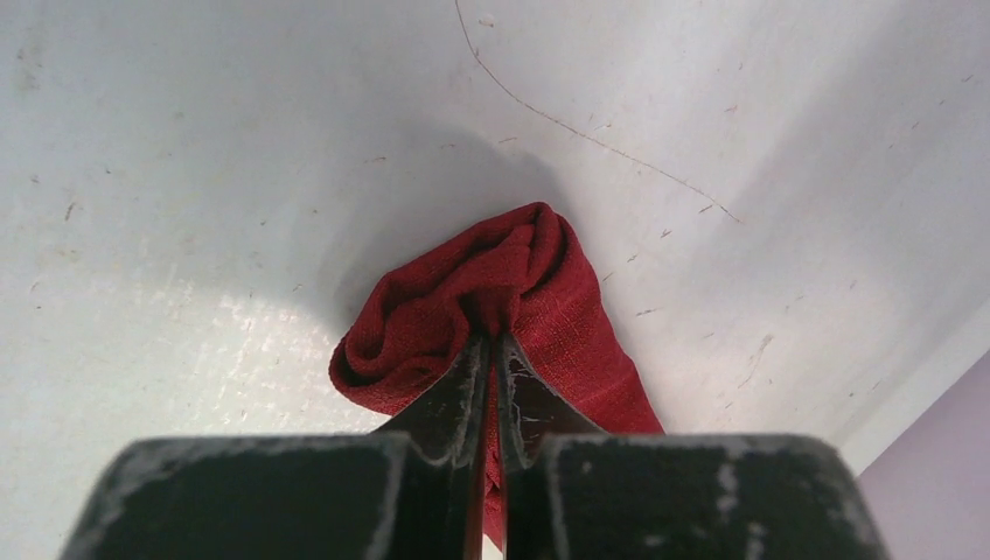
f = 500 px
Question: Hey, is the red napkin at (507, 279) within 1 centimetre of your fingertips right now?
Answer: nope

